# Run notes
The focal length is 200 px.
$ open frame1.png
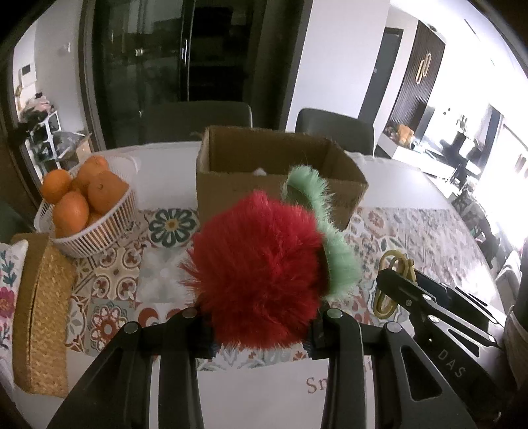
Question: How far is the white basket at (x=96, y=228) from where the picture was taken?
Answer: 24.3 cm.

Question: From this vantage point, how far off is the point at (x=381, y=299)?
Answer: 13.5 cm.

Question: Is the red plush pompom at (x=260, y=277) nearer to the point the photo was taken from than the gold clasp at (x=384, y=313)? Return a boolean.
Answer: True

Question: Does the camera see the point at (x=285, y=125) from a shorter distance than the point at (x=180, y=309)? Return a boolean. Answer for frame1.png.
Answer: False

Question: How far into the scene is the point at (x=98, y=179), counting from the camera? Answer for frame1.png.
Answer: 24.2 cm.

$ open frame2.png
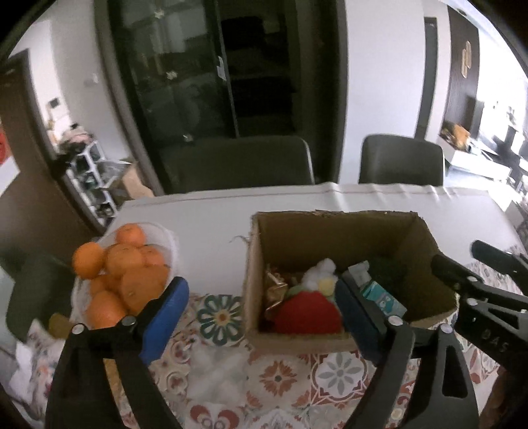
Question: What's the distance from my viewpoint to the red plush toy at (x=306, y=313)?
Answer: 19.8 cm.

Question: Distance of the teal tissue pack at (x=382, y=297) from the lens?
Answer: 22.1 cm.

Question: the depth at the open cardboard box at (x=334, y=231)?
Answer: 25.6 cm.

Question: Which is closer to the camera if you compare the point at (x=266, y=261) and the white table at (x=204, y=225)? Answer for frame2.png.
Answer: The point at (x=266, y=261).

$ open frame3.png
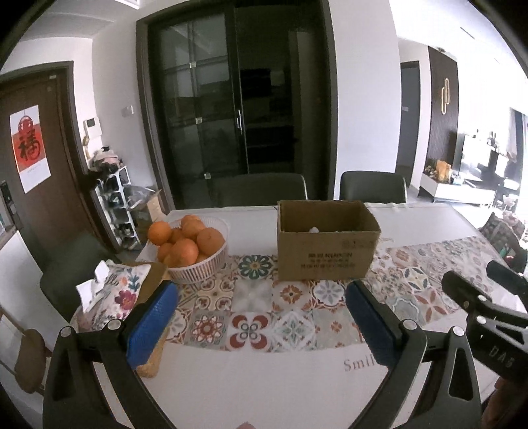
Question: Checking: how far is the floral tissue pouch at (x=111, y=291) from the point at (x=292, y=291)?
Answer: 40.4 cm.

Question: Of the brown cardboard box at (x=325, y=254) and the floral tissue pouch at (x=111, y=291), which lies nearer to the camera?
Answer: The floral tissue pouch.

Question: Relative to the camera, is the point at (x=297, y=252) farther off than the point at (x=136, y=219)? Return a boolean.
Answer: False

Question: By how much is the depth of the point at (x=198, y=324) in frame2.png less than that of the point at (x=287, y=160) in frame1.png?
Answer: 6.8 cm.

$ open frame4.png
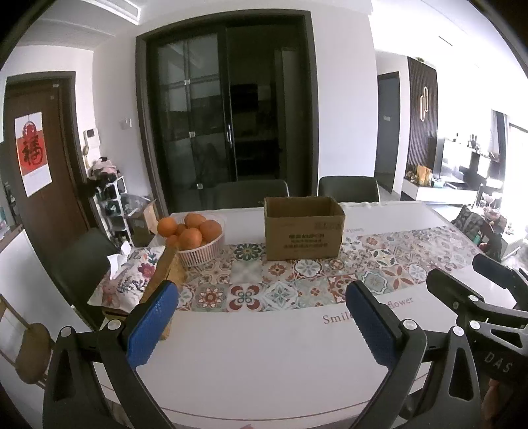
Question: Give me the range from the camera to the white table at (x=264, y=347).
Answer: 37.9 cm.

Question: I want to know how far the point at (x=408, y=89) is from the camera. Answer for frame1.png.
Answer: 172.4 cm.

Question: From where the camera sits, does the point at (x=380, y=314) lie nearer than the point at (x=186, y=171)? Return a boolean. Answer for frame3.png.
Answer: True

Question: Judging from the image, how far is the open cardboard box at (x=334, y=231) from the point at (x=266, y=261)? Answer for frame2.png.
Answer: 11.5 cm.

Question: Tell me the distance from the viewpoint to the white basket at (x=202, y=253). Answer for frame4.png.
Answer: 59.9 cm.

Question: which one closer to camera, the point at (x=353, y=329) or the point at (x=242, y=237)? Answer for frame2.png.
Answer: The point at (x=353, y=329).

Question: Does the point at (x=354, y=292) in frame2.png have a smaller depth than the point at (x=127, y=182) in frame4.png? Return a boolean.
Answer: True

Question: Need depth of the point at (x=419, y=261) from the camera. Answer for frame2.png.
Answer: 21.8 cm.

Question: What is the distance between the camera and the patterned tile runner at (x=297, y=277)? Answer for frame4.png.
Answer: 56.0 cm.

